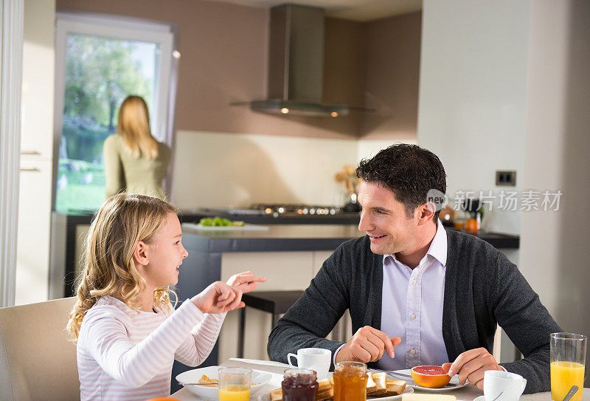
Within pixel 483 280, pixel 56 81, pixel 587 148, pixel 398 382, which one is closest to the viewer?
pixel 398 382

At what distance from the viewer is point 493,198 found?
3.86m

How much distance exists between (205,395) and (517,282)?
0.86 m

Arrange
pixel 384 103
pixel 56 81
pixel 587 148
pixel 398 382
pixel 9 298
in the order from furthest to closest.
pixel 384 103 → pixel 56 81 → pixel 587 148 → pixel 9 298 → pixel 398 382

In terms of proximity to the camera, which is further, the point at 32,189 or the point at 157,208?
the point at 32,189

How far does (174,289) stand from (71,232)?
1.42m

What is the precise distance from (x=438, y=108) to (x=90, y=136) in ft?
8.15

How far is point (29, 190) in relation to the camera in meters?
4.35

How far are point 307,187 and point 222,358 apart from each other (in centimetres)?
297

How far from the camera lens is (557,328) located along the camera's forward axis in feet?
5.65

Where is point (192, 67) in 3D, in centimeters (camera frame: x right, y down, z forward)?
(-78, -101, 545)

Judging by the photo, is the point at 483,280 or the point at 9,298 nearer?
the point at 483,280

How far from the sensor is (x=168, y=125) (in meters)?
5.45

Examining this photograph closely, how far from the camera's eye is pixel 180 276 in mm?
3381

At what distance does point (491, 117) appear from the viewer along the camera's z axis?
12.7 feet

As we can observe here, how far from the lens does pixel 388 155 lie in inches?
72.3

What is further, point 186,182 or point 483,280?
point 186,182

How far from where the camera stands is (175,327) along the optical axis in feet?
4.45

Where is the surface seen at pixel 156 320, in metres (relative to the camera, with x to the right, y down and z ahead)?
(-0.31, 0.27, 1.62)

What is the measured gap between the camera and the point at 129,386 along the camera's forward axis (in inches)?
57.8

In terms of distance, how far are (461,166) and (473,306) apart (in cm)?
236

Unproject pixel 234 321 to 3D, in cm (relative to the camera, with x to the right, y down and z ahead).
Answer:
(-27, 53, 316)

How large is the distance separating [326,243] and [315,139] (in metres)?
2.76
